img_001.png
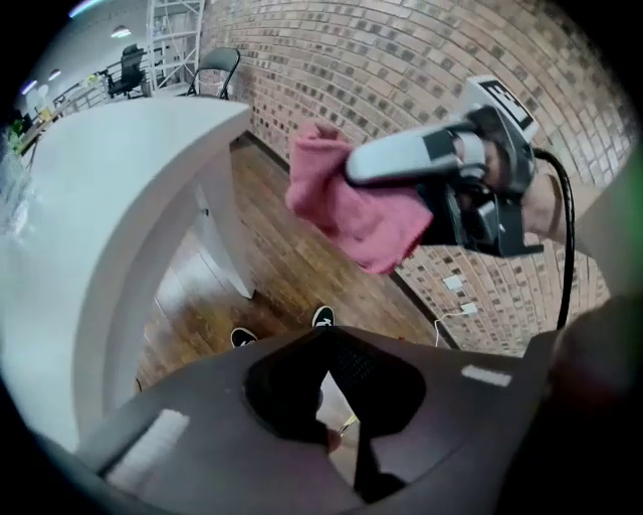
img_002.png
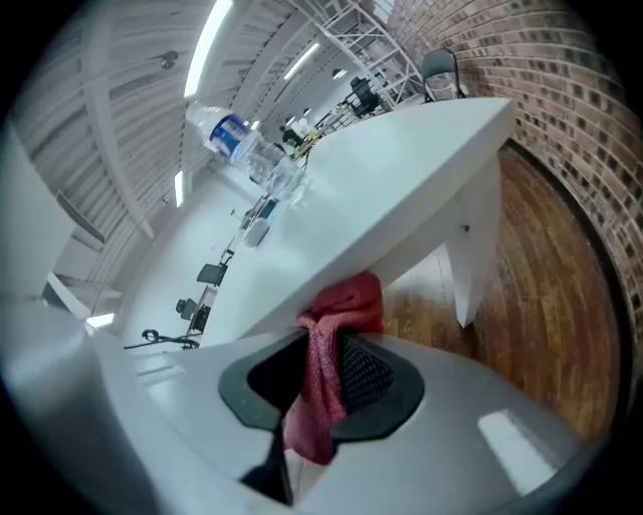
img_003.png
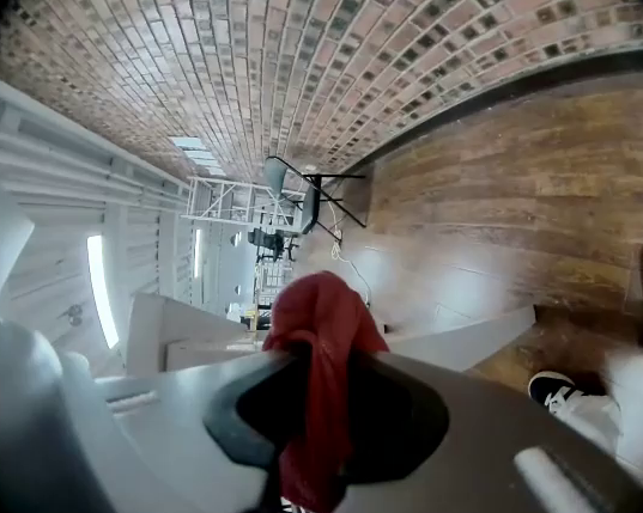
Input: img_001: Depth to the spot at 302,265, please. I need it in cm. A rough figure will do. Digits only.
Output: 86
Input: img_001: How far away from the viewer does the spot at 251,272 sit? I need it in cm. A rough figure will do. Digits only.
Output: 74
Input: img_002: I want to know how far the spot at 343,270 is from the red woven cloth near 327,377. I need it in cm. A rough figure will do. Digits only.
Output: 7
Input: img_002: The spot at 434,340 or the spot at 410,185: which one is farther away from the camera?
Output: spot at 434,340
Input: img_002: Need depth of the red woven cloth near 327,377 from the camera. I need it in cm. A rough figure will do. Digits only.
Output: 8
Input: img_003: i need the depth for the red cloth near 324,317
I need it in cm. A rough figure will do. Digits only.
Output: 10
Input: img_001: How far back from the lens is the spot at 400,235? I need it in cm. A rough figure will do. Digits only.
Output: 12
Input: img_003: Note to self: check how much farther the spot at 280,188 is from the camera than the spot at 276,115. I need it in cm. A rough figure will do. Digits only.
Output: 63
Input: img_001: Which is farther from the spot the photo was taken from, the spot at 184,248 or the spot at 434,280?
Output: spot at 434,280
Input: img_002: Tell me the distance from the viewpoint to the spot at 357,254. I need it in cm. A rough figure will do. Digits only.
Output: 9
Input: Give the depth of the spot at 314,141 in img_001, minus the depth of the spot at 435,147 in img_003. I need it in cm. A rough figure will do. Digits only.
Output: -59
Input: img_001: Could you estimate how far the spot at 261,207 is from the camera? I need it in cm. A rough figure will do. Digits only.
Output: 91
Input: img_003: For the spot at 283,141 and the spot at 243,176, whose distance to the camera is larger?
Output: spot at 243,176
